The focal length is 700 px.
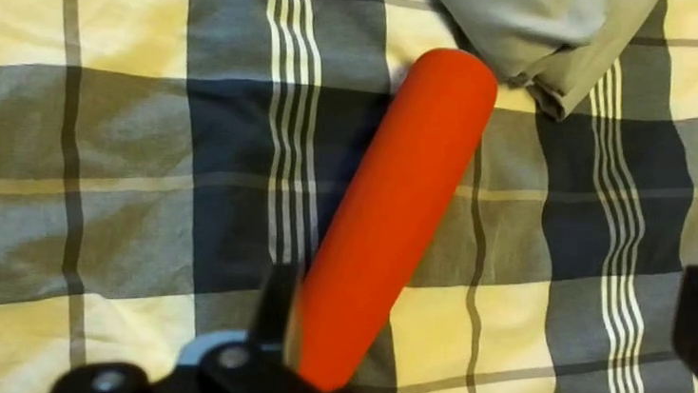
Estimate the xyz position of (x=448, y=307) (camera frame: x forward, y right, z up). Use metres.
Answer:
(0.546, 0.078, -0.088)

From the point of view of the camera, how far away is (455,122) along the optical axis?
507 millimetres

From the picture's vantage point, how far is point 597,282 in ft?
2.019

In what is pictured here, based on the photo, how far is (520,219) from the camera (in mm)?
591

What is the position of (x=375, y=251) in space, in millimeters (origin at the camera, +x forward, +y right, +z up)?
(476, 18, -38)

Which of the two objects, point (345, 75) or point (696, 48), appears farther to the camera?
point (696, 48)

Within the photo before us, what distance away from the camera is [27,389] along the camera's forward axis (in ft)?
1.385

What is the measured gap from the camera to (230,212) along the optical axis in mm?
484

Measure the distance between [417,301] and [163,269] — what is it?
0.633ft

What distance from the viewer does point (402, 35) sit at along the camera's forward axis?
0.567 meters

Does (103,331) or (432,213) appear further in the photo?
(432,213)

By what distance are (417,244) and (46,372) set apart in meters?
0.255

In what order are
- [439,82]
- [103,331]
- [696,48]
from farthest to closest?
[696,48]
[439,82]
[103,331]

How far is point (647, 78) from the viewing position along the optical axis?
26.61 inches

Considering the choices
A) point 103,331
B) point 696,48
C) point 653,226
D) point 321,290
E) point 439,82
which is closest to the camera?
point 103,331

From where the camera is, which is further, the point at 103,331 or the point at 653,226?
the point at 653,226

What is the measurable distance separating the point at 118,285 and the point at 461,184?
0.903 ft

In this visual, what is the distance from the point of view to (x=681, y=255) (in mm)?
656

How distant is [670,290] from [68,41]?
1.809 ft

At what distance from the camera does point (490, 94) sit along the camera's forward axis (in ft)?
1.722

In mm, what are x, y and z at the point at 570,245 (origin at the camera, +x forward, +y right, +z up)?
(609, 194, -43)

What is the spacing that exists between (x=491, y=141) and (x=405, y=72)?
0.316 feet

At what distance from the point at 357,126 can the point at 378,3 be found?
0.337 feet
